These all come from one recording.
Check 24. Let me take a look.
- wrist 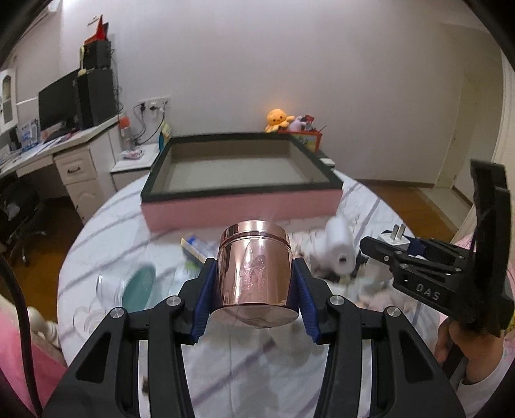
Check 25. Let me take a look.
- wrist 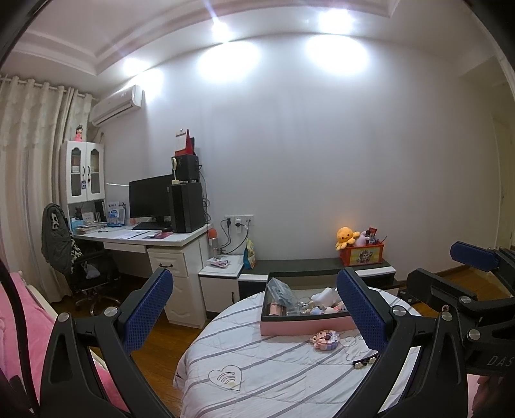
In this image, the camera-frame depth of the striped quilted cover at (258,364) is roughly 30.1 cm.
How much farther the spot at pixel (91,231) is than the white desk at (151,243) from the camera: 32.4 cm.
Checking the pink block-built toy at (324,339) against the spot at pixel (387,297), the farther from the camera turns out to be the spot at pixel (387,297).
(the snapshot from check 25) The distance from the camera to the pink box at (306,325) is 37.3 cm.
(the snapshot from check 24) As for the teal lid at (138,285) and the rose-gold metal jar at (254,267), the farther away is the teal lid.
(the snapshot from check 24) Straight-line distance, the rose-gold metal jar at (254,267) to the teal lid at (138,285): 12.5 cm.
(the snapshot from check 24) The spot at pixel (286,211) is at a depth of 26.8 cm.
